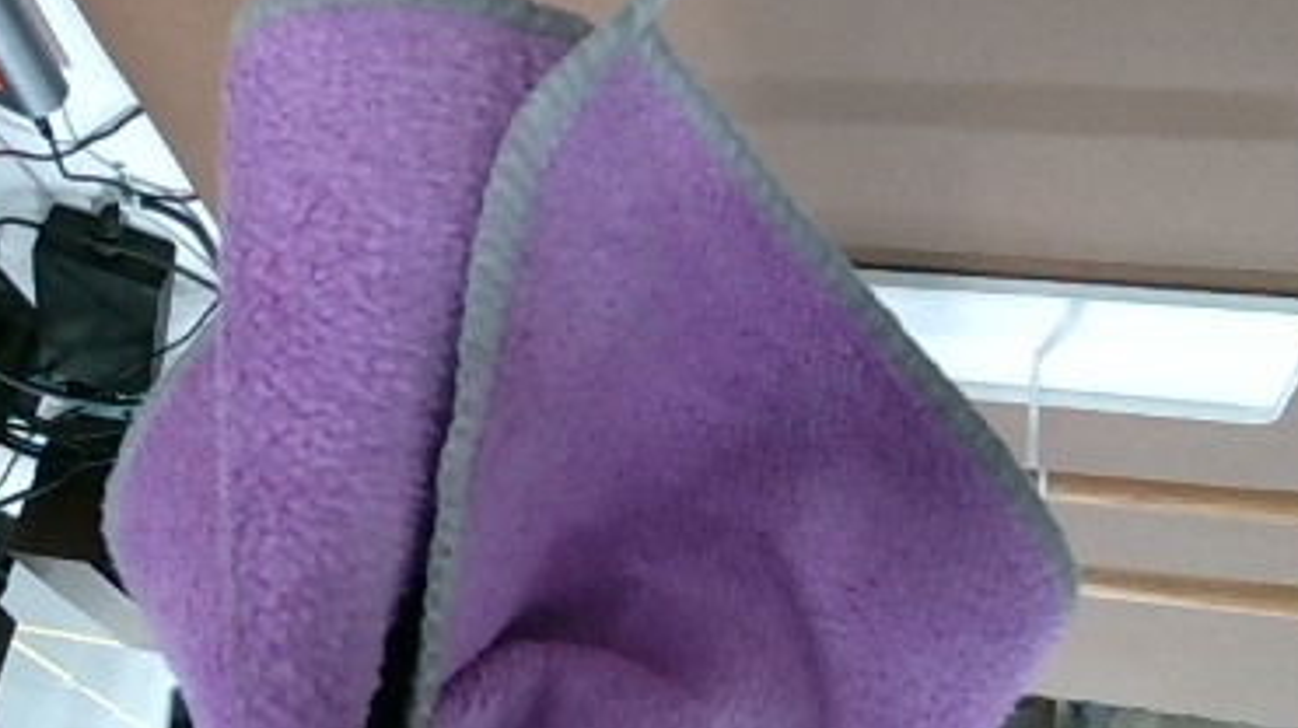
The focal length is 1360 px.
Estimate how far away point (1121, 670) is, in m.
1.035
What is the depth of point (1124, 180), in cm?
57.7
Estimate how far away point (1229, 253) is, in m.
0.602
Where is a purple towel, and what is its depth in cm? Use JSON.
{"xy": [537, 355], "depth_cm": 15.5}
